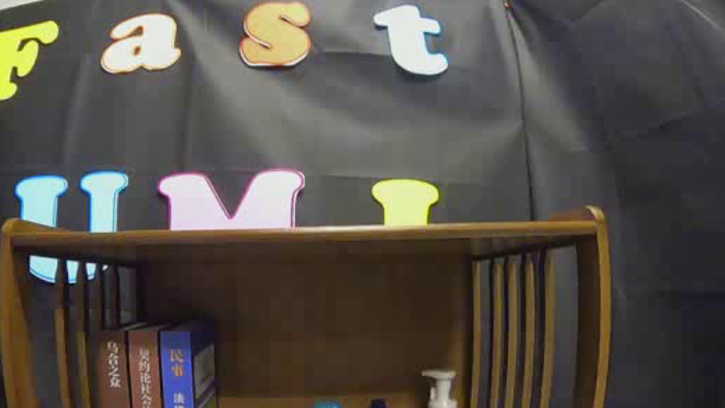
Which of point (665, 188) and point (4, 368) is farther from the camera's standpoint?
point (665, 188)

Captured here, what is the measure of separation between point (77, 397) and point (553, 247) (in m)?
0.609

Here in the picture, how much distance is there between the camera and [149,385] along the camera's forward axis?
0.480 metres

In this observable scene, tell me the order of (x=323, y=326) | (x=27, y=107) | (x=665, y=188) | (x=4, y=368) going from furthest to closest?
(x=27, y=107), (x=665, y=188), (x=323, y=326), (x=4, y=368)

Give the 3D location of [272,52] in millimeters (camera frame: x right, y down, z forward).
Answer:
(-248, -517, 1255)

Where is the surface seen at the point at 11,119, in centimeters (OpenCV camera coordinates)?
(-99.9, -32.3, 102.3)

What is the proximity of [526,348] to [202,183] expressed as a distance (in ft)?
2.900

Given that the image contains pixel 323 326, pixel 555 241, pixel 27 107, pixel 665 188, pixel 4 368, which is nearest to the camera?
pixel 4 368

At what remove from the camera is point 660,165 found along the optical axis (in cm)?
90.3

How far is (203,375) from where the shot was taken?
21.76 inches

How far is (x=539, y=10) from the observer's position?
136.5 cm

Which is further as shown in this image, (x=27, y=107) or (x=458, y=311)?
(x=27, y=107)

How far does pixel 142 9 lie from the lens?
122.8 cm

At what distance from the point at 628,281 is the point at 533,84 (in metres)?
0.753

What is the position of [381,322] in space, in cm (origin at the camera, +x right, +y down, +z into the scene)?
(3.5, 21.5, 70.6)

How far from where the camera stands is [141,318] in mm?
658

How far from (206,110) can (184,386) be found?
0.891 meters

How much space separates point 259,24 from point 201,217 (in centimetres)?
71.6

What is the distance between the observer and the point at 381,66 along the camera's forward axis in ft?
4.248

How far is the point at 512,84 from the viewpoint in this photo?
1350 millimetres

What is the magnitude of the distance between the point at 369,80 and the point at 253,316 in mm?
868

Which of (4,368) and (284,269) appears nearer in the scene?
(4,368)

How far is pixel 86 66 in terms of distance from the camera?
1.124 meters
